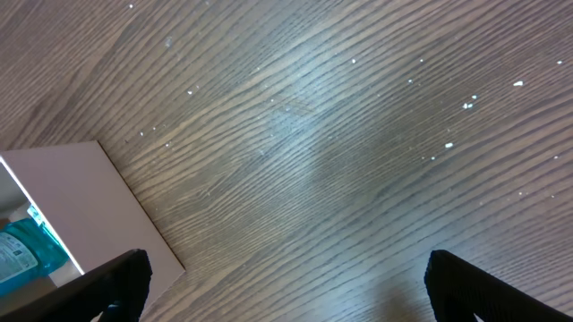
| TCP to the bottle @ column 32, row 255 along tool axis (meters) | 0.181 |
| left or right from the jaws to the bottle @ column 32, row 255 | left |
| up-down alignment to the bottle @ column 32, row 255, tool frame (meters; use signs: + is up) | -0.166 |
